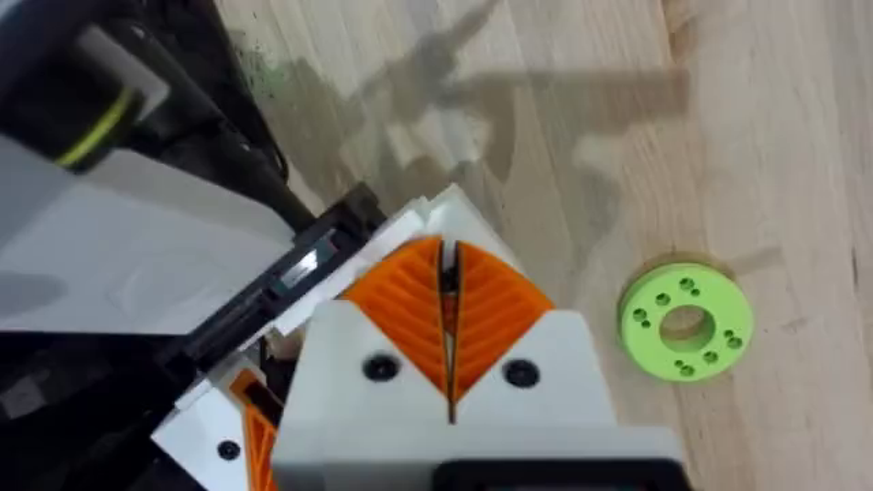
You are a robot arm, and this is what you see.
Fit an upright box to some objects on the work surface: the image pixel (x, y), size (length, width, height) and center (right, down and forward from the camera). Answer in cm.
- green round disc: [722, 332]; [8.9, 8.5, 2.1]; [17.8, 5.3, 36.2] cm

